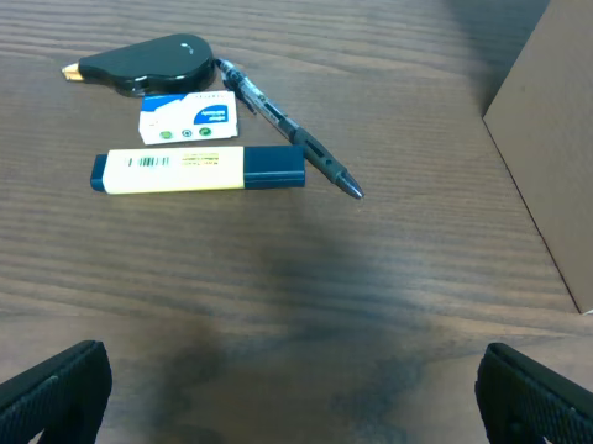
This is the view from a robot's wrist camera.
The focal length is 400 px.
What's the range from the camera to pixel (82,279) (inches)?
7.7
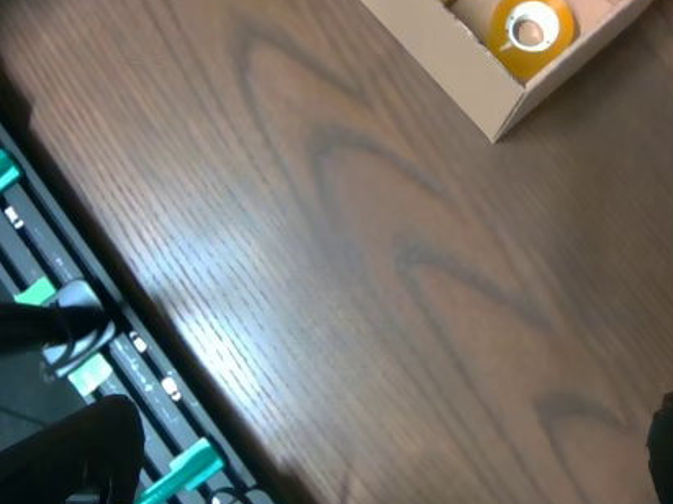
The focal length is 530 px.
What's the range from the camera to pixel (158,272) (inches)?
14.9
